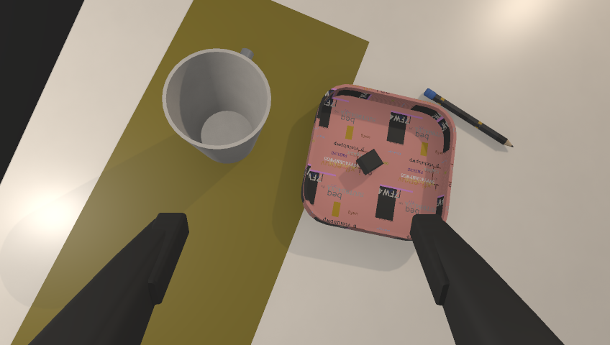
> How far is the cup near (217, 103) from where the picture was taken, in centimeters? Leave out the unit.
40.8
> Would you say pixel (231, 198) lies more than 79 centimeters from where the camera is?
No
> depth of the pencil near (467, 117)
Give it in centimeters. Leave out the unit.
45.6
